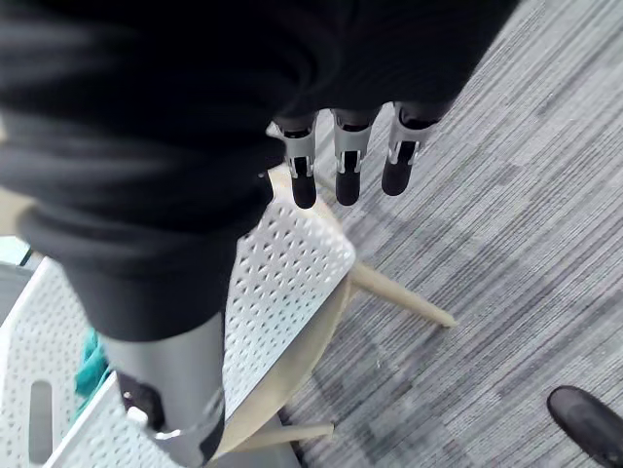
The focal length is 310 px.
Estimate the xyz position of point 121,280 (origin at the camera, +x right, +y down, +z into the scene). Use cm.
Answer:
(-3.7, 0.7, 6.5)

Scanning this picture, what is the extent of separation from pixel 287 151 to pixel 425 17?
10.7 cm

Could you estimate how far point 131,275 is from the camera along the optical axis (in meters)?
0.064

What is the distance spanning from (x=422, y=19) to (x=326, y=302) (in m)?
0.308

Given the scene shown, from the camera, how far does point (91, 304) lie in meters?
0.074

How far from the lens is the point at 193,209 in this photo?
6.1 cm

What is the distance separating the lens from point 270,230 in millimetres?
254

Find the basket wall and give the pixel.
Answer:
(283, 293)

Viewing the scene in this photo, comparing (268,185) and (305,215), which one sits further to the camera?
(305,215)

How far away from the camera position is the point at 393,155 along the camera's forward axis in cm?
15.9

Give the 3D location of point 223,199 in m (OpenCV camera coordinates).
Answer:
(-0.015, -0.010, 0.063)

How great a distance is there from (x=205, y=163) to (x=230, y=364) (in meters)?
0.285

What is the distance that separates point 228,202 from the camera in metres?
0.065

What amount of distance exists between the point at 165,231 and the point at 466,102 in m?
1.380

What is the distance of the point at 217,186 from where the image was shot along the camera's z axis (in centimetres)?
6.0

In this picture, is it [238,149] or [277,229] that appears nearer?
[238,149]

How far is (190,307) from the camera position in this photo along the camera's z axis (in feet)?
0.255

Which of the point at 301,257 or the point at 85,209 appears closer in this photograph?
the point at 85,209
